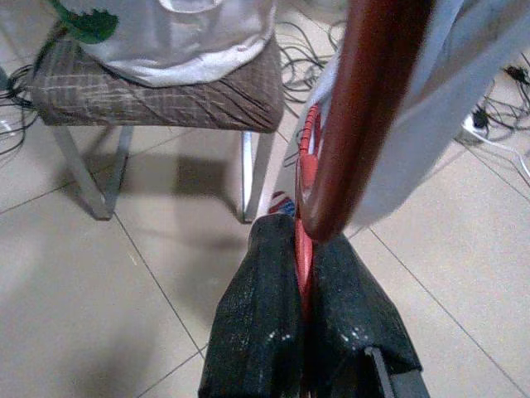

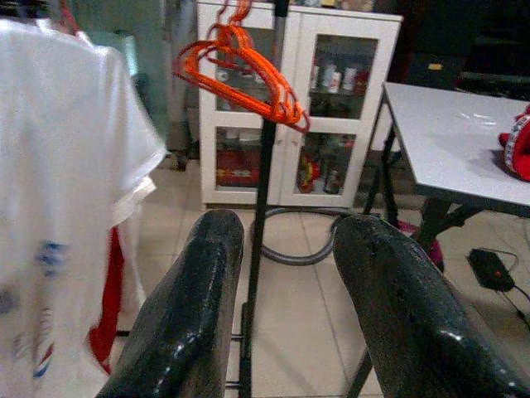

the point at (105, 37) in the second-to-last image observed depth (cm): 46.6
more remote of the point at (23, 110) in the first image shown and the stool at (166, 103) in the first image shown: point at (23, 110) in the first image shown
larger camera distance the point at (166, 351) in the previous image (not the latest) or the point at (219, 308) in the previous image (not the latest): point at (166, 351) in the previous image (not the latest)
